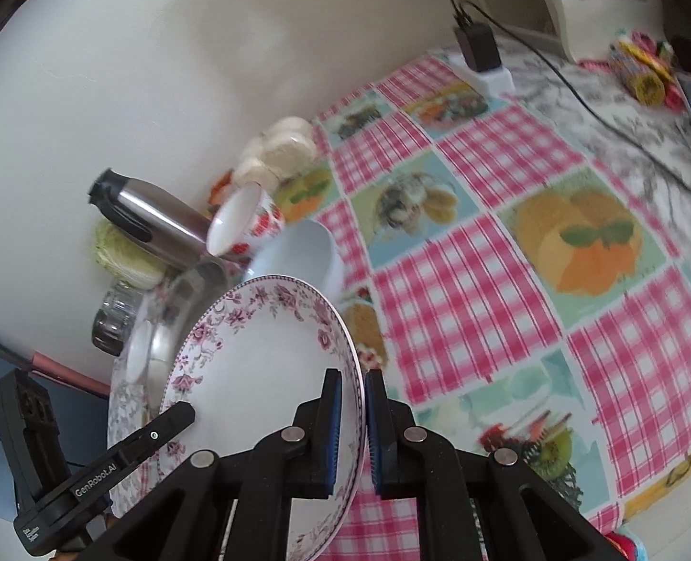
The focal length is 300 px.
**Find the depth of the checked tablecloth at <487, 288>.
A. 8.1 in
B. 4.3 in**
A. 8.1 in

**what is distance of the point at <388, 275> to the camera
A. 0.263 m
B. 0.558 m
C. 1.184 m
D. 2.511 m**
A. 0.263 m

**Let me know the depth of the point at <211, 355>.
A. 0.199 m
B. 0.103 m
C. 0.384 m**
A. 0.199 m

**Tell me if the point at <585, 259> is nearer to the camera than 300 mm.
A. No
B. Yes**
B. Yes

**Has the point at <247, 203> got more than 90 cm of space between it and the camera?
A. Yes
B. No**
B. No

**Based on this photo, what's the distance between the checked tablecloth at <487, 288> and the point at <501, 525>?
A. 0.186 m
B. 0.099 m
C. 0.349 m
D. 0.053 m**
A. 0.186 m

